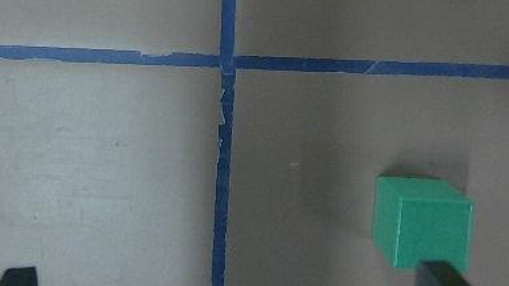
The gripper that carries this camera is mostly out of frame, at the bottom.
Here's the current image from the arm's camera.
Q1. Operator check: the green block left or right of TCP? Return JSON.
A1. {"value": "right"}

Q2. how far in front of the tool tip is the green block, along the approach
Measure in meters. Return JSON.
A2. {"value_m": 0.237}

